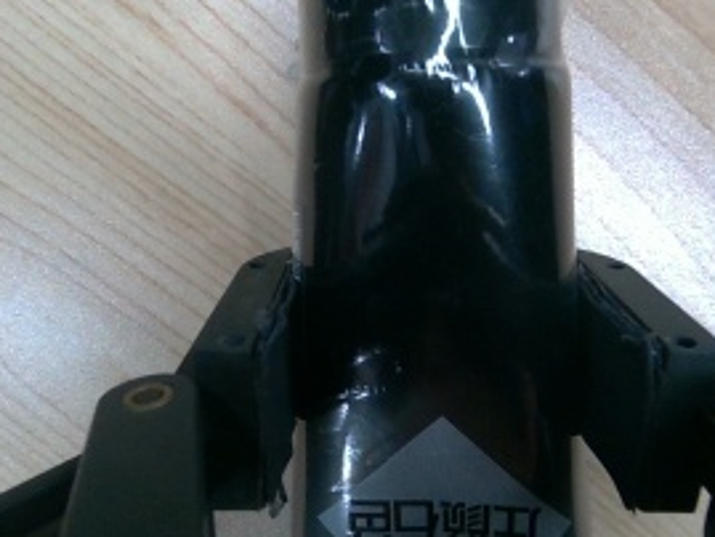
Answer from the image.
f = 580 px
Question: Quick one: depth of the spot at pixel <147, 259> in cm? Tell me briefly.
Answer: It's about 11.3 cm away.

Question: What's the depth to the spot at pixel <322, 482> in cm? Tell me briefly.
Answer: Maybe 7.9 cm.

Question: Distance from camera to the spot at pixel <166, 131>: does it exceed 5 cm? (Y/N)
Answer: Y

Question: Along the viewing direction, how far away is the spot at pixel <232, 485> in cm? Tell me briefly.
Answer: Looks like 7.4 cm.

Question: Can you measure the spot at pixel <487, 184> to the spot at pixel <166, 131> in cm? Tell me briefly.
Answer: Around 6.8 cm.

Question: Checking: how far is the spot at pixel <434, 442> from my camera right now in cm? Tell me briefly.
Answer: 7.3 cm or so.

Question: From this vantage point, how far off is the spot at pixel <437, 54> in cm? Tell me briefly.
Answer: 7.0 cm, roughly.

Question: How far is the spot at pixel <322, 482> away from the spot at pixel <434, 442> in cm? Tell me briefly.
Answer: Straight line: 1.7 cm.

